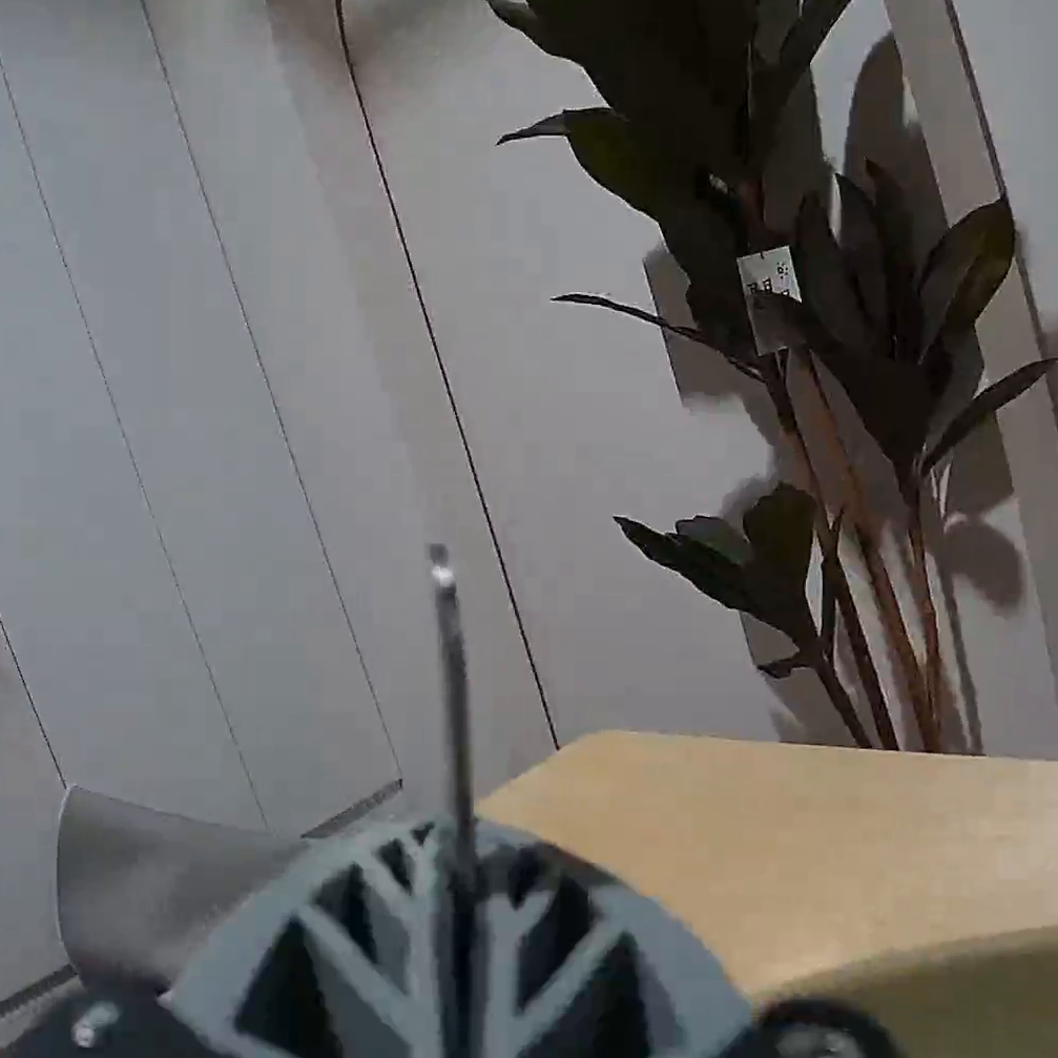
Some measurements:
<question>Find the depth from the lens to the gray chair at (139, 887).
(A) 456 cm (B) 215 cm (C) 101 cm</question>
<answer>B</answer>
